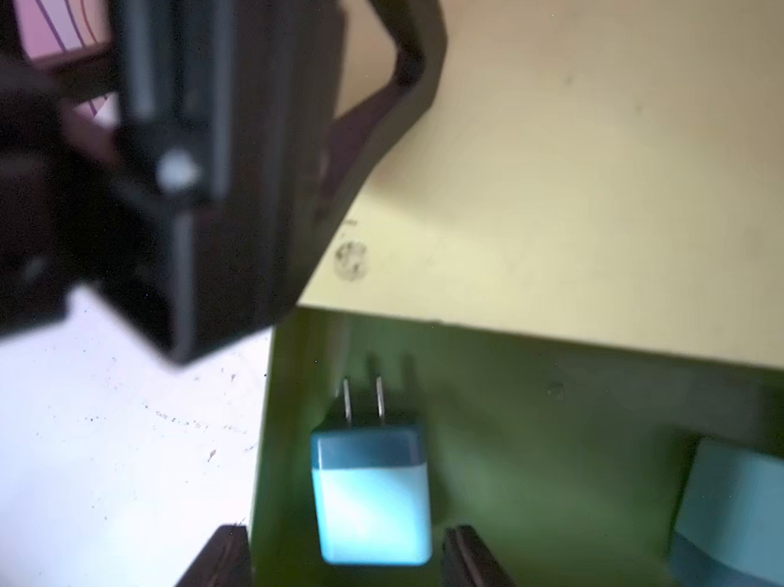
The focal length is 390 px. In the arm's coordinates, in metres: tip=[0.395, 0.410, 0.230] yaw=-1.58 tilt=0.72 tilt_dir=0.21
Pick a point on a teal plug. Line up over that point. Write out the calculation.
Teal plug: pixel (370, 497)
Going straight down, the gripper lands at: (381, 512)
Gap right in the picture ≈ -0.004 m
Gap up in the picture ≈ 0.005 m
Picture right, in the arm's axes = (cos(yaw), sin(yaw)) = (cos(-1.58), sin(-1.58)) = (-0.009, -1.000)
Picture up, in the arm's axes = (-sin(yaw), cos(yaw)) = (1.000, -0.009)
Move = gap right × picture right + gap up × picture up = -0.004 × (-0.009, -1.000) + 0.005 × (1.000, -0.009) = (0.005, 0.004) m
Goal = tip + move = (0.395, 0.410) + (0.005, 0.004) = (0.400, 0.414) m
Distance to move = √(0.005² + 0.004²) = 0.006 m
Already lined up (within 0.02 m)? 0.006 < 0.02, so yes
